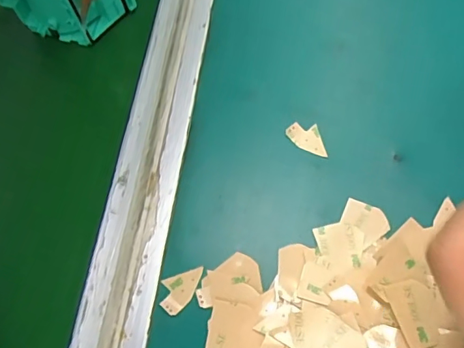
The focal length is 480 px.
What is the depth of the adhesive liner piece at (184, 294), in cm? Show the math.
Edge pixels: (194, 268), (174, 315)
True size ~ 2.6 cm
Size in pixels = sqrt((194 - 174)**2 + (315 - 268)**2) = 51 px
Depth = focal length * true size / size in pixels = 480 * 2.6 / 51 = 24.5 cm
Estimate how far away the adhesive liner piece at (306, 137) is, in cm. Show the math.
Edge pixels: (285, 133), (325, 148)
True size ~ 2.4 cm
Size in pixels = sqrt((325 - 285)**2 + (148 - 133)**2) = 43 px
Depth = focal length * true size / size in pixels = 480 * 2.4 / 43 = 26.8 cm
